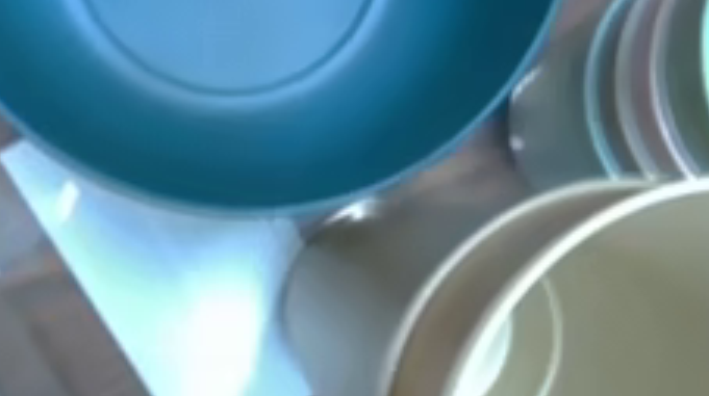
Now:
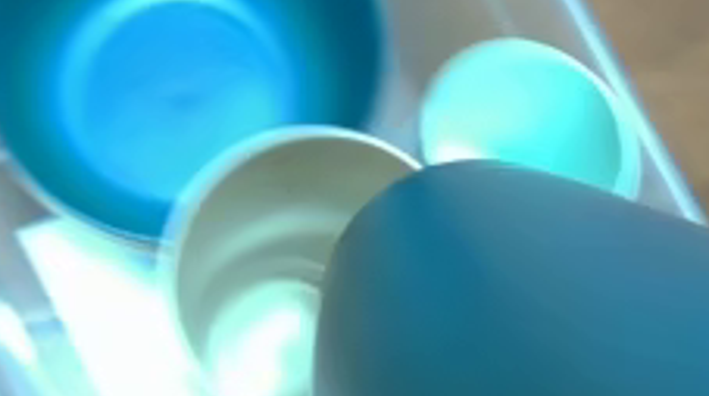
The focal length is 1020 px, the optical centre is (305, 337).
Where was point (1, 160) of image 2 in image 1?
out of view
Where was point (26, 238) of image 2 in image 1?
[7, 160]
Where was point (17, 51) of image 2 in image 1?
out of view
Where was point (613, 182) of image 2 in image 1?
out of view
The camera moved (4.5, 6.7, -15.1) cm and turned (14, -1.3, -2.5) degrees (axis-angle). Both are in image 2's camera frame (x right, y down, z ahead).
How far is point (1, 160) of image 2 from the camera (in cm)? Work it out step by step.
Same point in image 1: out of view, so can't triangulate
Estimated depth ≈ 48.8 cm
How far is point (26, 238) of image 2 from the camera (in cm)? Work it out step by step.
Same point in image 1: (7, 160)
Lens distortion: small
With the camera's turn undone = (7, 160) rotated by (-14, 1.3, 2.5) degrees = (38, 399)
Shift in y = 399 - 238 = 161 px
Pixels from centre = 399 - 337 = 62 px
Depth = (focal length × move down - pixels from centre × move ahead) / shift = (1020 × 6.7 - 62 × (-15.1)) / 161 = (6834 - (-936.2)) / 161 = 7770.2 / 161 = 48.3 cm
